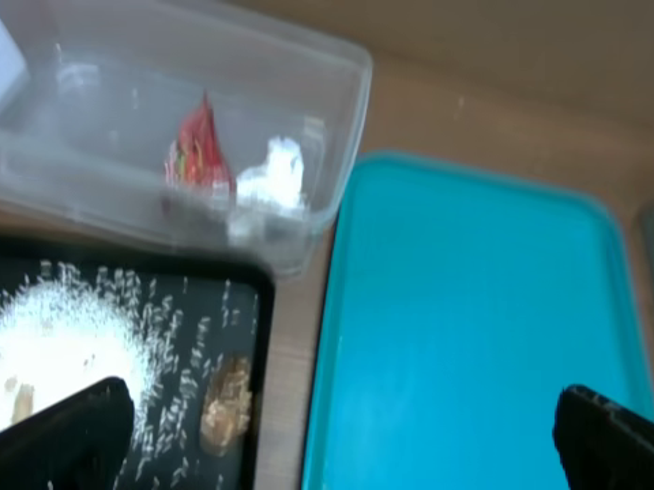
The depth of the surface at (420, 402) is 35.9 centimetres.
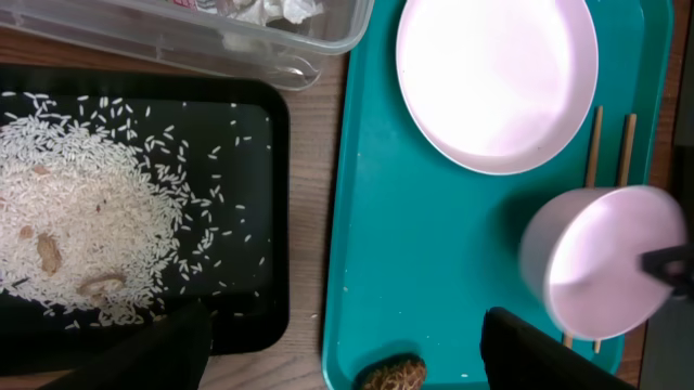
The depth of the surface at (175, 320) is 7.9 centimetres.
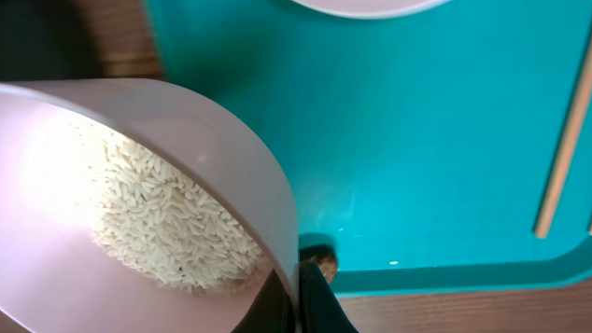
The depth of the surface at (224, 173) is 7.1 centimetres.
